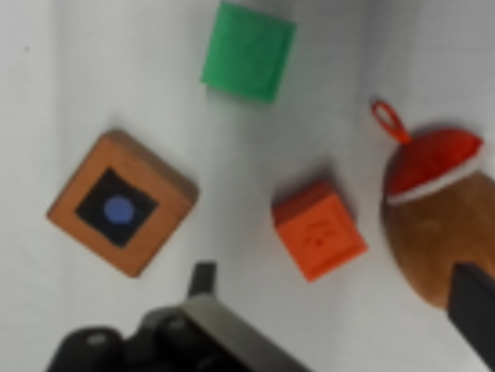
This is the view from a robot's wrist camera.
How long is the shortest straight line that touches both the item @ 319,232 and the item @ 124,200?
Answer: about 67 millimeters
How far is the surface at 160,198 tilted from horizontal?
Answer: about 1 degree
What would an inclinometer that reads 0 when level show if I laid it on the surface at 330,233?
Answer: about 4 degrees
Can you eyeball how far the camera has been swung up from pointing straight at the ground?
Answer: about 12 degrees
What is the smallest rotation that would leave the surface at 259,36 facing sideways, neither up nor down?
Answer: about 87 degrees
